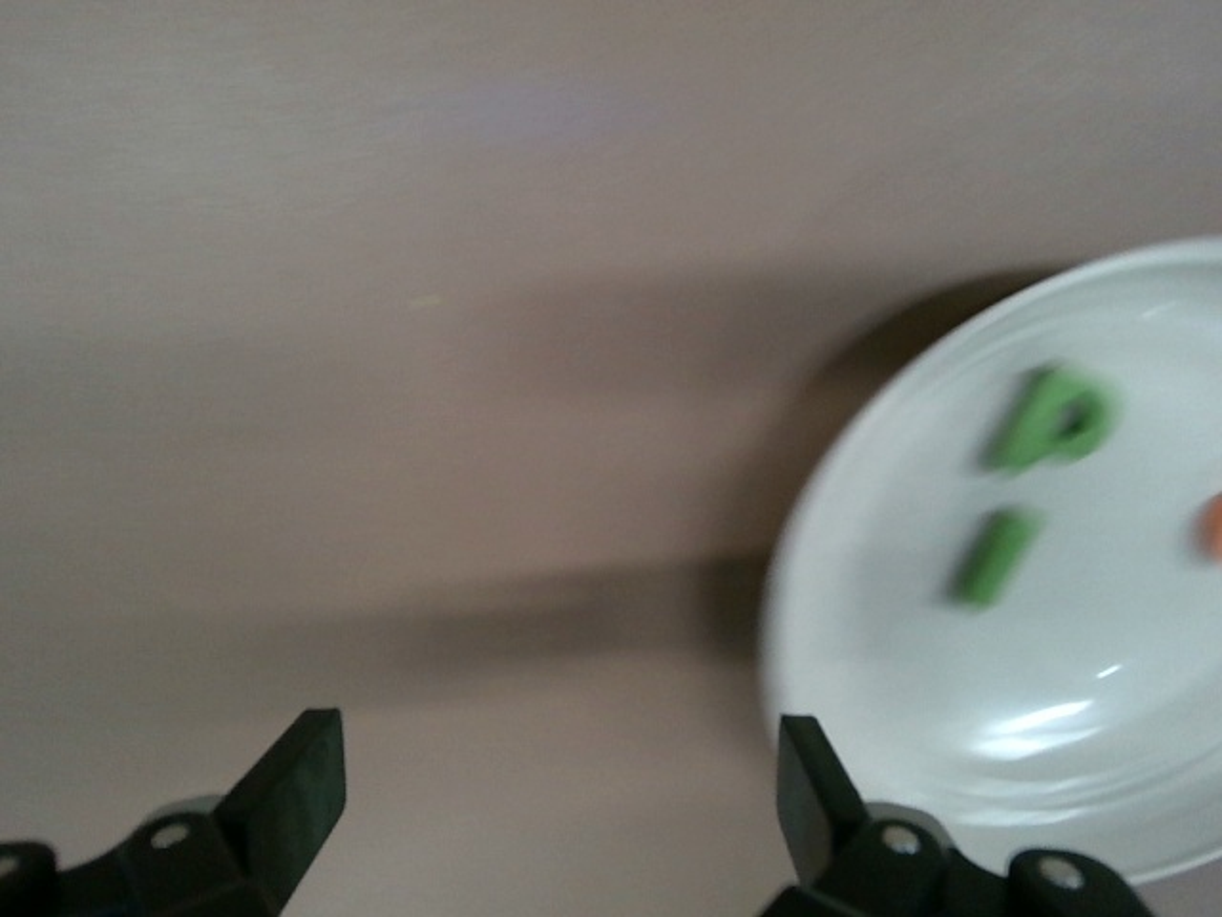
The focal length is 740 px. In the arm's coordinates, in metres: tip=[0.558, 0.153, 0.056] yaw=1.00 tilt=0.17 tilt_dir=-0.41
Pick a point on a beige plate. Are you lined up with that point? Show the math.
Beige plate: at (995, 726)
Going straight down, the gripper lands at: (571, 601)
Offset right in the image: about 0.136 m
Offset up in the image: about -0.048 m
Image right, in the arm's axes = (cos(yaw), sin(yaw)) = (cos(1.00), sin(1.00)) = (0.540, 0.841)
Image up, in the arm's axes = (-sin(yaw), cos(yaw)) = (-0.841, 0.540)
Move = offset right * image right + offset up * image up = 0.136 * (0.540, 0.841) + (-0.048) * (-0.841, 0.540) = (0.114, 0.088) m
New position = tip + move = (0.558, 0.153) + (0.114, 0.088) = (0.672, 0.241) m
Distance to move = sqrt(0.114^2 + 0.088^2) = 0.144 m
Lined up (within 0.02 m)? 0.144 >= 0.02, so no
